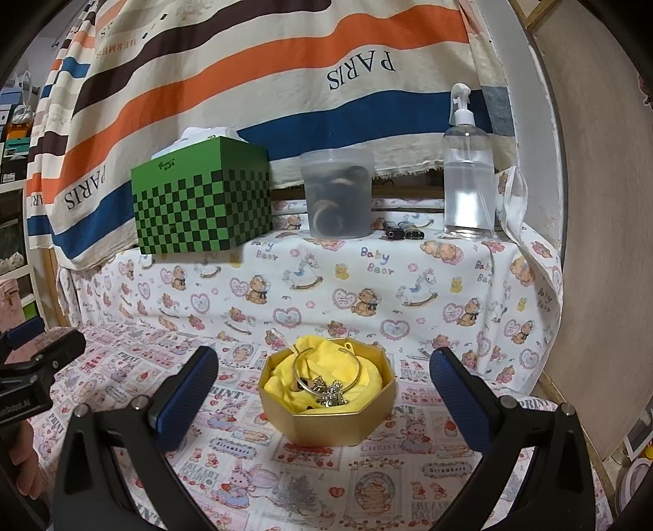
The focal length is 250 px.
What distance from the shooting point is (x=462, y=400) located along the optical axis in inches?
2.72

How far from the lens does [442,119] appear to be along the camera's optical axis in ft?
0.90

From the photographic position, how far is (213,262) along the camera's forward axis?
301 mm

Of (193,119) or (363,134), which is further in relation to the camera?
(193,119)

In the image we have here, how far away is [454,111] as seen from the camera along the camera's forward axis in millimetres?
253

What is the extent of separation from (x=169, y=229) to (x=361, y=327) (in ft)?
0.90

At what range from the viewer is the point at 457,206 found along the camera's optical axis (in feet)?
0.92

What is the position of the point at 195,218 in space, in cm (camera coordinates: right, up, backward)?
(-15.2, 6.7, -26.1)

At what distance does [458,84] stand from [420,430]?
38.5 cm

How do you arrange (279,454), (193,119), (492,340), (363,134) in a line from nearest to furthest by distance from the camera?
(279,454), (492,340), (363,134), (193,119)

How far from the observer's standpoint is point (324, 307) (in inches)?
11.54

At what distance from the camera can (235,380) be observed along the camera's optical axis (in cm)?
25.3

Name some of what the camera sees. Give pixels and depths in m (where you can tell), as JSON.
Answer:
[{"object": "gold octagonal box", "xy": [329, 427], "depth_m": 0.162}, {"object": "clear spray bottle", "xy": [467, 172]}, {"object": "green checkered tissue box", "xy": [202, 200], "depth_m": 0.252}, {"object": "silver bangle", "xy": [327, 368]}, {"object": "cloudy plastic tub", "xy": [338, 194], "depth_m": 0.269}]

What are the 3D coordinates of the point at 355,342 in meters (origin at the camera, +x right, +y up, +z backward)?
(0.033, -0.072, -0.262)

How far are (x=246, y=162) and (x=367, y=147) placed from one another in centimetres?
16.1

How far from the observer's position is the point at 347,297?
0.29 meters

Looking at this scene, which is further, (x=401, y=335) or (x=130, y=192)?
(x=130, y=192)

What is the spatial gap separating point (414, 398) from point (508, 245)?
19.8 centimetres
